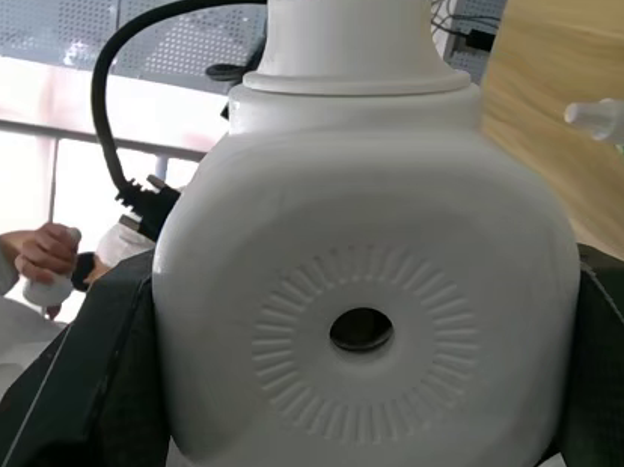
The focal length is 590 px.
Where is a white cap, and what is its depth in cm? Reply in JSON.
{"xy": [612, 119], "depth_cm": 36.9}
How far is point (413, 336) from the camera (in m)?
0.078
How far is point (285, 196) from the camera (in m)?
0.070
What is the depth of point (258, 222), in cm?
7.1
